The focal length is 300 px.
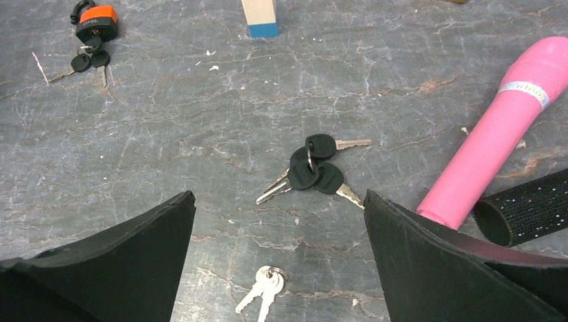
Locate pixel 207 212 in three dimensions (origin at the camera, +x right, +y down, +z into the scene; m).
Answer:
(-0.071, 0.048, 0.273)

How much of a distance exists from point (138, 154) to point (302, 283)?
206 mm

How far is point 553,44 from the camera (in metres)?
0.26

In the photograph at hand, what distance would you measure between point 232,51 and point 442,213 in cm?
27.4

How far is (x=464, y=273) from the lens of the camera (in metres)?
0.07

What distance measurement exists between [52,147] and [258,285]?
10.72 inches

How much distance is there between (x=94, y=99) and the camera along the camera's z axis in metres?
0.34

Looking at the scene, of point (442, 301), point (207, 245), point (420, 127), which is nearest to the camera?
point (442, 301)

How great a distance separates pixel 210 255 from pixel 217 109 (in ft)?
0.49

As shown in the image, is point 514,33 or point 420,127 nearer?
point 420,127

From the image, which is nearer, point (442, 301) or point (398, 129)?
point (442, 301)

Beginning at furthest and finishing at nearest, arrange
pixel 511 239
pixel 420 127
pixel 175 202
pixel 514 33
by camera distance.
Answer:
pixel 514 33 → pixel 420 127 → pixel 511 239 → pixel 175 202

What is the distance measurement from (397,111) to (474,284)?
25.0cm

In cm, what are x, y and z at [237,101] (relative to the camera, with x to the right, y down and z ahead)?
(-5.0, -6.4, 31.7)

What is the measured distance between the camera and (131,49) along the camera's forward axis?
364 mm

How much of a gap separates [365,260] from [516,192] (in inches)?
4.85

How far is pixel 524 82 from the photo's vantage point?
0.818ft

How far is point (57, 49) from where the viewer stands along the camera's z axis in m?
0.38

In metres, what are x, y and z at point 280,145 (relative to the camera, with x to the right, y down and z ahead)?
(-0.004, -0.015, 0.291)

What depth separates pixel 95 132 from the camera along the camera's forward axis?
32.1 cm

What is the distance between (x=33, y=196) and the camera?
0.30m

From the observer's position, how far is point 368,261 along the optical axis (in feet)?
0.79

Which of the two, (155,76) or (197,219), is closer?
(197,219)
